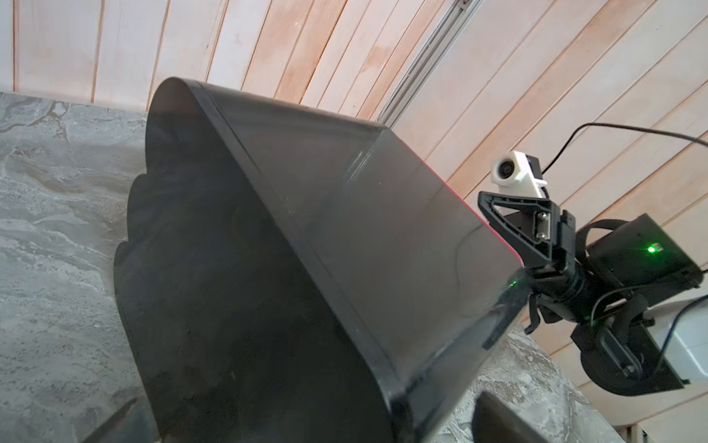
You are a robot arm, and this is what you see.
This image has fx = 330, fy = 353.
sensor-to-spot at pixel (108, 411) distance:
7.5 inches
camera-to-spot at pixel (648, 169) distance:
23.9 inches
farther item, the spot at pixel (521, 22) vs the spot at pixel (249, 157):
the spot at pixel (521, 22)
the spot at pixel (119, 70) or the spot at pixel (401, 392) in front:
the spot at pixel (401, 392)
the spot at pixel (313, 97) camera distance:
25.6 inches
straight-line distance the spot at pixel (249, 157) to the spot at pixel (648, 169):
27.7 inches
